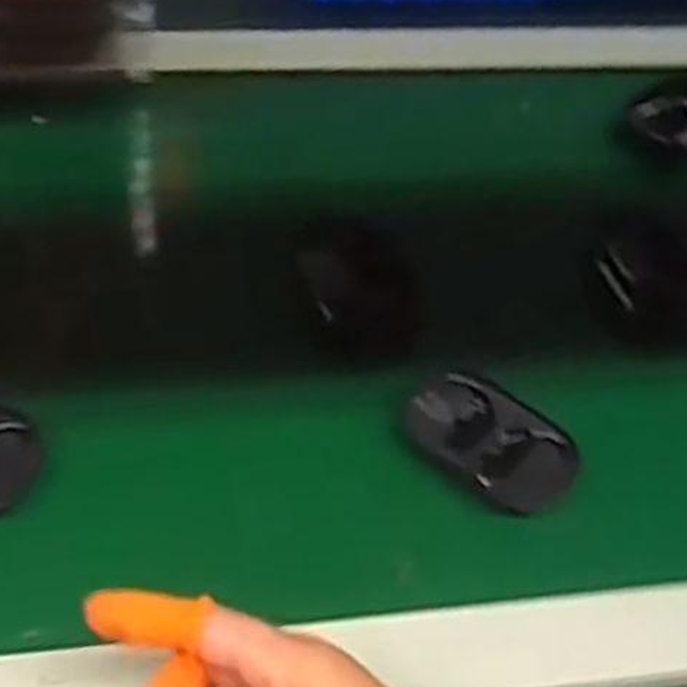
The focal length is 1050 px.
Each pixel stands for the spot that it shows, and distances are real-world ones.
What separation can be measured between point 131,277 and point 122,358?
65 millimetres

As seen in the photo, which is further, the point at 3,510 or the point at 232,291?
the point at 232,291

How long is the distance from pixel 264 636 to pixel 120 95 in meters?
0.471

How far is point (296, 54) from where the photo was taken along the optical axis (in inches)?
28.94

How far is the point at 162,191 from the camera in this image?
0.768 m

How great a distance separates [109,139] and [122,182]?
3.3 centimetres

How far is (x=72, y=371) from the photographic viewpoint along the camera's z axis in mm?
814

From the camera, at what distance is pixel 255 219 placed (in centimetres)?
76.9

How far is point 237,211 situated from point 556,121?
0.234 m

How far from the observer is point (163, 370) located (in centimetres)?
81.1

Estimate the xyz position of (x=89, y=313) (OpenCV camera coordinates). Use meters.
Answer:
(-0.196, -0.023, 0.801)

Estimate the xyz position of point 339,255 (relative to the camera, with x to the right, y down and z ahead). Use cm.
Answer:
(-0.2, -4.8, 57.2)

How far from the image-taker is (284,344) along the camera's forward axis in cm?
79.9

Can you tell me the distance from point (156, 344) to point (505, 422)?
35.6 centimetres

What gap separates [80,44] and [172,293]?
7.84 inches

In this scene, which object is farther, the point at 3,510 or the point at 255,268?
the point at 255,268

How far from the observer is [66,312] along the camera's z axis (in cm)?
79.9

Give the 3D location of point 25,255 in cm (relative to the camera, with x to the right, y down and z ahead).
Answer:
(-24.1, -6.7, 78.3)

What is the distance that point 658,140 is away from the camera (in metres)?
0.711

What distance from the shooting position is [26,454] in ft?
1.604
